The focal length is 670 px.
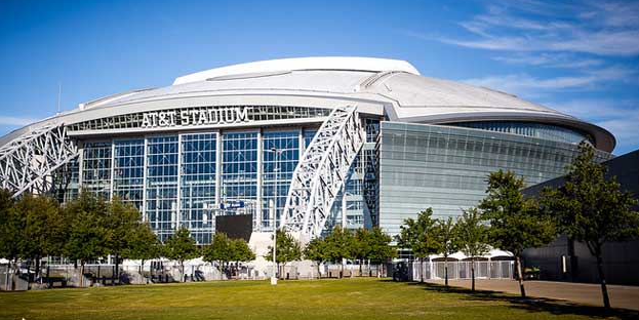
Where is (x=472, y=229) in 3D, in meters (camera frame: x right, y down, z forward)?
(11.04, 5.00, 48.47)

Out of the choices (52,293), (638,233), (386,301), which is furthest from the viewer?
(52,293)

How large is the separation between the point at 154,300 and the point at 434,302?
16.3 meters

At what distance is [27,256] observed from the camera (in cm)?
6360

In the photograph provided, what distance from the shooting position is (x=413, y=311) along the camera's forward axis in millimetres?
28432

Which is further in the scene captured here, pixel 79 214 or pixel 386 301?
pixel 79 214

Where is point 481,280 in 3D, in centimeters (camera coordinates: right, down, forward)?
(1636, 1217, 6769)

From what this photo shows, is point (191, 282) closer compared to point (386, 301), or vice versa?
point (386, 301)

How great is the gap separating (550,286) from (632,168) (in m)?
10.5

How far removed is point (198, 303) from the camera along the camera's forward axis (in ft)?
119

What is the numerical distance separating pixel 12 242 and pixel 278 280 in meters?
28.1

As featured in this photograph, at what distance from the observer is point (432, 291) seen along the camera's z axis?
44114mm

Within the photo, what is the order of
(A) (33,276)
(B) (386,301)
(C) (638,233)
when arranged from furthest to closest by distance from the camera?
(A) (33,276), (B) (386,301), (C) (638,233)

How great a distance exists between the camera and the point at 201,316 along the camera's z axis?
2702 centimetres

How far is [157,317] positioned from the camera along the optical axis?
87.8 feet

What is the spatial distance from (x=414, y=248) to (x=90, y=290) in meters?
27.2

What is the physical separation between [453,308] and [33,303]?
22240 millimetres

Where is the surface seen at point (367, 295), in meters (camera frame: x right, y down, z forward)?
(2.91, 8.20, 40.38)

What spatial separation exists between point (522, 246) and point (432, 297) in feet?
18.7

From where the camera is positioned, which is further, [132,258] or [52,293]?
[132,258]

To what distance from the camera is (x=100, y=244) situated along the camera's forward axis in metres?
68.7

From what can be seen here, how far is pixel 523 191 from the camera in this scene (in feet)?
247

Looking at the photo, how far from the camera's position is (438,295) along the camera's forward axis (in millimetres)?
39404
